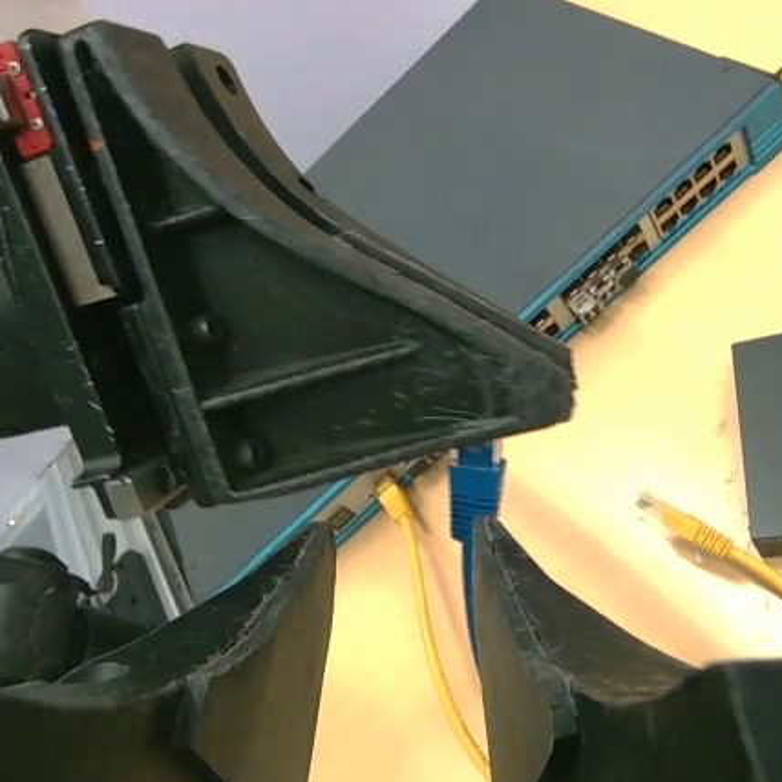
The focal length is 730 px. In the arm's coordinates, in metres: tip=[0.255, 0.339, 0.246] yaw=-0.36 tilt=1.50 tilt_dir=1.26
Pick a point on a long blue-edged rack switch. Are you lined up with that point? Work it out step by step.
Long blue-edged rack switch: pixel (625, 174)
Where the gripper would land if lowered straight down: (684, 743)
Gap right in the image ≈ 0.043 m (as if seen from straight overhead; perspective puts the point's pixel left of the landing spot)
Gap up in the image ≈ 0.280 m
Image right, in the arm's axes = (cos(yaw), sin(yaw)) = (cos(-0.36), sin(-0.36)) = (0.936, -0.352)
Image up, in the arm's axes = (-sin(yaw), cos(yaw)) = (0.352, 0.936)
Move = gap right × image right + gap up × image up = 0.043 × (0.936, -0.352) + 0.280 × (0.352, 0.936) = (0.139, 0.247) m
New position = tip + move = (0.255, 0.339) + (0.139, 0.247) = (0.394, 0.586) m
Distance to move = √(0.139² + 0.247²) = 0.283 m
Lined up (within 0.02 m)? 0.283 ≥ 0.02, so no
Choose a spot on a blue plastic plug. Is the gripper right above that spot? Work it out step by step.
Blue plastic plug: pixel (475, 490)
Where the gripper would land if lowered straight down: (684, 743)
Gap right in the image ≈ 0.008 m (as if seen from straight overhead; perspective puts the point's pixel left of the landing spot)
Gap up in the image ≈ 0.019 m
Image right, in the arm's axes = (cos(yaw), sin(yaw)) = (cos(-0.36), sin(-0.36)) = (0.936, -0.352)
Image up, in the arm's axes = (-sin(yaw), cos(yaw)) = (0.352, 0.936)
Move = gap right × image right + gap up × image up = 0.008 × (0.936, -0.352) + 0.019 × (0.352, 0.936) = (0.014, 0.015) m
New position = tip + move = (0.255, 0.339) + (0.014, 0.015) = (0.269, 0.354) m
Distance to move = √(0.014² + 0.015²) = 0.021 m
Lined up (within 0.02 m)? 0.021 ≥ 0.02, so no
